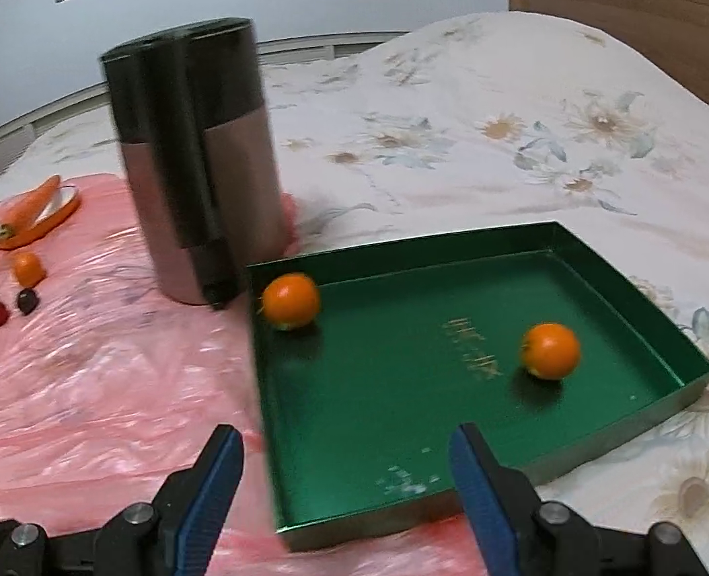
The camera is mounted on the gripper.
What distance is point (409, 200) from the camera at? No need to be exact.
45 cm
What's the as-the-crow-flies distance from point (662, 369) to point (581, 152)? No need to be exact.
42 cm
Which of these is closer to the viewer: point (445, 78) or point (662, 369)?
Point (662, 369)
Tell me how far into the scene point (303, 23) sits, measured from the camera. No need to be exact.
170 cm
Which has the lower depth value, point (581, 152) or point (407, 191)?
Point (407, 191)
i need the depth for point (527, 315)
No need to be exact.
31 cm
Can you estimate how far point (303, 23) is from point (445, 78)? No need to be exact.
131 cm
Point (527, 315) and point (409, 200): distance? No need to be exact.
20 cm
